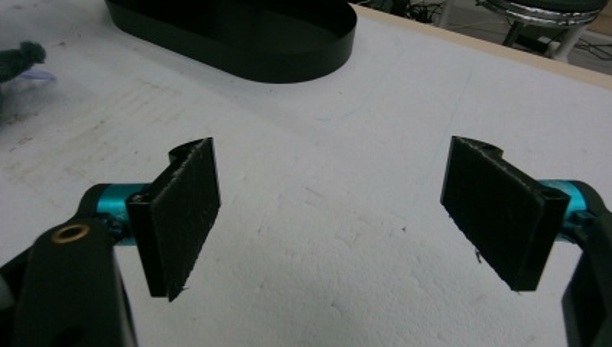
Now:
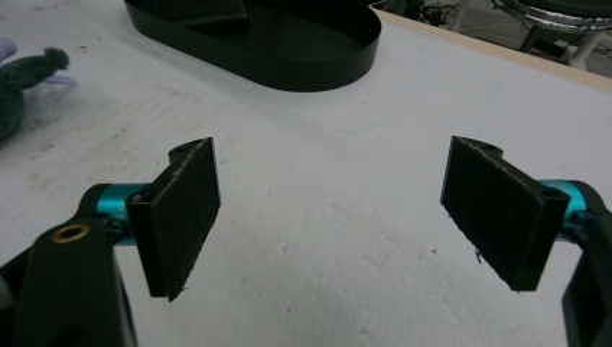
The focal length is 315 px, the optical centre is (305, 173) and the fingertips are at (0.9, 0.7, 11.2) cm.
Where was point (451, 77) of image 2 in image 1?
[425, 67]
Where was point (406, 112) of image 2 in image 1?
[381, 100]
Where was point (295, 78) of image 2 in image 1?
[273, 70]
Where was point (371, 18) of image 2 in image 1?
[347, 10]
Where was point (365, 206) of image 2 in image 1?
[339, 188]
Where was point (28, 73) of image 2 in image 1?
[4, 66]
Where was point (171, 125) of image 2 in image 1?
[150, 116]
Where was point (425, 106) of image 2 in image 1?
[399, 94]
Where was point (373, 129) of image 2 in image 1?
[348, 117]
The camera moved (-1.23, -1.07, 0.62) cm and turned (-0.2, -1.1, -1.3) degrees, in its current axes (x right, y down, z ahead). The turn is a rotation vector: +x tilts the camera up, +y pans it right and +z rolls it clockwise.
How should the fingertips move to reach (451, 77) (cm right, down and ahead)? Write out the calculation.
Match in image 1: (425, 67)
Lens distortion: small
With the camera's turn undone = (425, 67) rotated by (0.2, 1.1, 1.3) degrees = (435, 68)
Shift in x = 435 − 451 = -16 px
Pixels from centre = 435 − 305 = 130 px
Depth = (focal length × move right − pixels from centre × move ahead) ÷ shift = (315 × (-1.23) − 130 × 0.62) ÷ (-16) = (-387.45 − 80.6) ÷ (-16) = -468.05 ÷ (-16) = 29.3 cm
Right of the camera = (x − centre x) × depth ÷ focal length = (451 − 305) × 29.3 ÷ 315 = 13.6 cm
Down from the camera = (y − centre y) × depth ÷ focal length = (77 − 173) × 29.3 ÷ 315 = -8.9 cm
Offset = (right, down, depth) − fingertips = (13.6, -8.9, 29.3) − (0.9, 0.7, 11.2) = (12.7, -9.6, 18.1) cm
Between the fingers? no
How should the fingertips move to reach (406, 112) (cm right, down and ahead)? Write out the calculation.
Match in image 1: (381, 100)
Lens distortion: small
With the camera's turn undone = (381, 100) rotated by (0.2, 1.1, 1.3) degrees = (389, 100)
Shift in x = 389 − 406 = -17 px
Pixels from centre = 389 − 305 = 84 px
Depth = (focal length × move right − pixels from centre × move ahead) ÷ shift = (315 × (-1.23) − 84 × 0.62) ÷ (-17) = (-387.45 − 52.08) ÷ (-17) = -439.53 ÷ (-17) = 25.9 cm
Right of the camera = (x − centre x) × depth ÷ focal length = (406 − 305) × 25.9 ÷ 315 = 8.3 cm
Down from the camera = (y − centre y) × depth ÷ focal length = (112 − 173) × 25.9 ÷ 315 = -5.0 cm
Offset = (right, down, depth) − fingertips = (8.3, -5.0, 25.9) − (0.9, 0.7, 11.2) = (7.4, -5.7, 14.7) cm
Between the fingers? no
